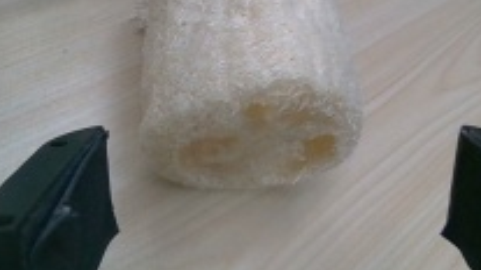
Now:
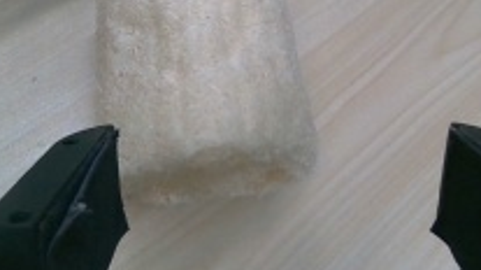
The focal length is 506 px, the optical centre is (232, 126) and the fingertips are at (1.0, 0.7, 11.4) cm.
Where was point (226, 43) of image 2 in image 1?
[292, 1]
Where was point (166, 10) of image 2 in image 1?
out of view
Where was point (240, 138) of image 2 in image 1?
[313, 77]
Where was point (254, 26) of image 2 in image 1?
out of view
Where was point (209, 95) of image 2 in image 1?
[282, 36]
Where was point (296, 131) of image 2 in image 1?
[353, 94]
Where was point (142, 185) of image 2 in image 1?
[196, 132]
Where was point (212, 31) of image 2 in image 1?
out of view
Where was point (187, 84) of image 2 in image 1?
[260, 26]
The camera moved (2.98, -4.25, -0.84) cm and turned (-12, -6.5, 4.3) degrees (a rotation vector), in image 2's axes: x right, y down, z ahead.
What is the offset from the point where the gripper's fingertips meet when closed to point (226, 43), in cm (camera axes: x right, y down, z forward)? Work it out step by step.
In image 1: (292, 1)
Lens distortion: small
Without the rotation = (292, 1) rotated by (12, 6.5, -4.3) degrees = (344, -130)
Disparity in y = -130 - 43 = -173 px
Pixels from centre = -130 - 126 = -256 px
Depth = (focal length * move down - pixels from centre * move ahead) / disparity = (506 * (-4.25) - (-256) * (-0.84)) / (-173) = (-2150.5 - 215.04) / (-173) = -2365.54 / (-173) = 13.7 cm
Right of the camera = (x - centre x) * depth / focal length = (226 - 232) * 13.7 / 506 = -0.2 cm
Down from the camera = (y - centre y) * depth / focal length = (43 - 126) * 13.7 / 506 = -2.2 cm
Offset = (right, down, depth) - fingertips = (-0.2, -2.2, 13.7) - (1.0, 0.7, 11.4) = (-1.2, -2.9, 2.3) cm
Would closing now pinch that exact spot? no
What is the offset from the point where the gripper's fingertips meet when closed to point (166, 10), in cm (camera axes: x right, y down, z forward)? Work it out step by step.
In image 1: out of view, so can't triangulate
Depth by eye ≈ 13.8 cm
Right of the camera = (x - centre x) * depth / focal length = (166 - 232) * 13.8 / 506 = -1.8 cm
Down from the camera = (y - centre y) * depth / focal length = (10 - 126) * 13.8 / 506 = -3.2 cm
Offset = (right, down, depth) - fingertips = (-1.8, -3.2, 13.8) - (1.0, 0.7, 11.4) = (-2.8, -3.9, 2.4) cm
Would closing now pinch that exact spot? no
